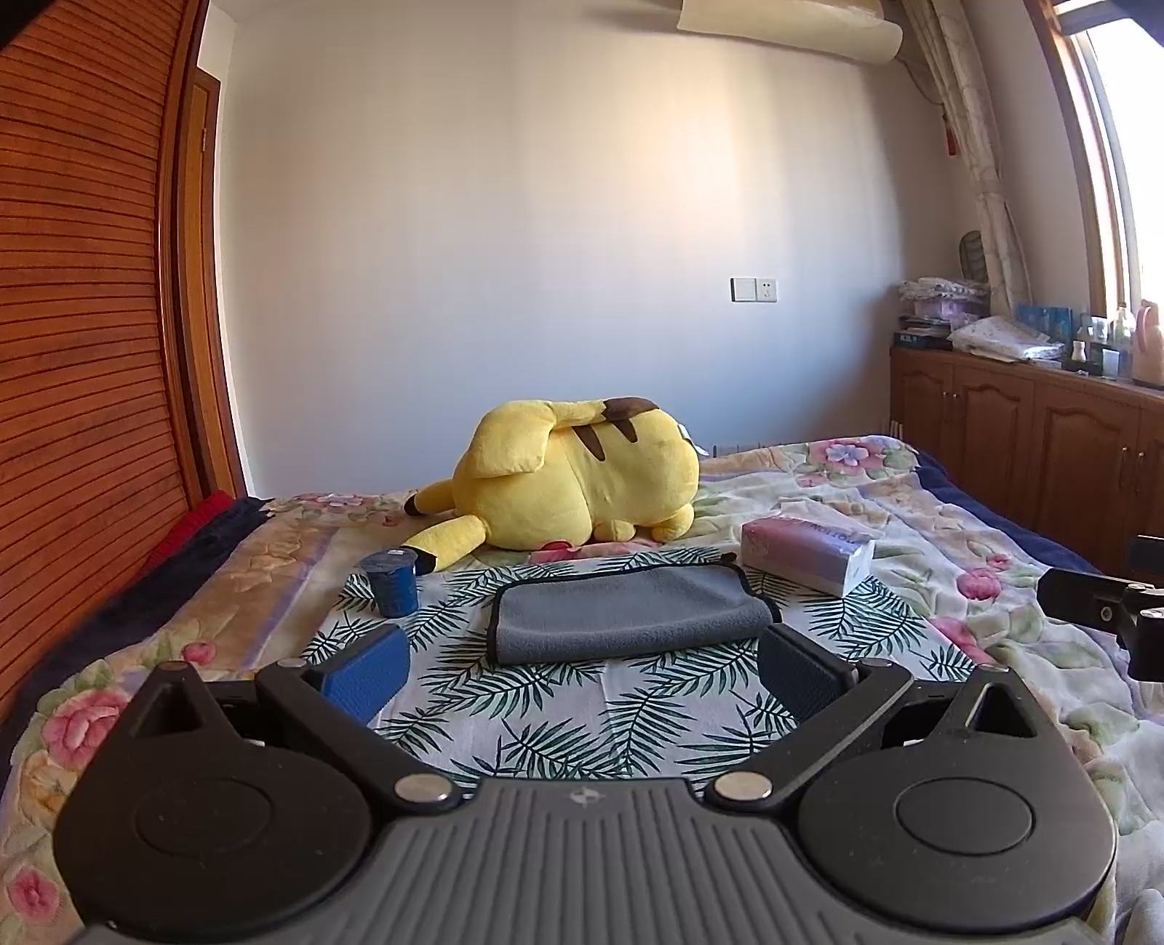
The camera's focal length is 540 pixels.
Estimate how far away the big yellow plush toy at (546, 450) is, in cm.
80.2
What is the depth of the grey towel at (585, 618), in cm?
55.4
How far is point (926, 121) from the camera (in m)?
1.467
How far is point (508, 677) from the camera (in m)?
0.470
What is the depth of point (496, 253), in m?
1.598
